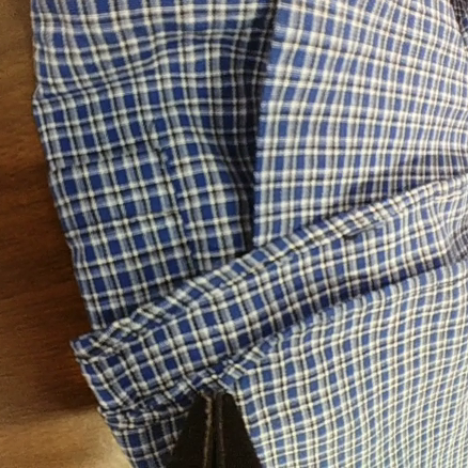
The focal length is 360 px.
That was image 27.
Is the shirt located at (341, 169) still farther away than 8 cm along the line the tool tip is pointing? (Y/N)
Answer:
N
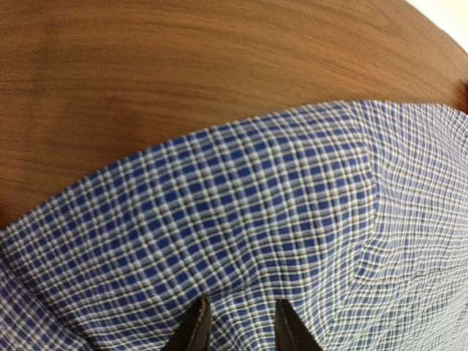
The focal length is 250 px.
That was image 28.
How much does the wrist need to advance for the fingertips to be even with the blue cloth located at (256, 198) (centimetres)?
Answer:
2.2
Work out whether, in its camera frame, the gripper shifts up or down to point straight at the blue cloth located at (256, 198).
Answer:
up
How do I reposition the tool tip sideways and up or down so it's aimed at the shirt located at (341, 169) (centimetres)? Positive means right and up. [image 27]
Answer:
(+3.7, +5.9)
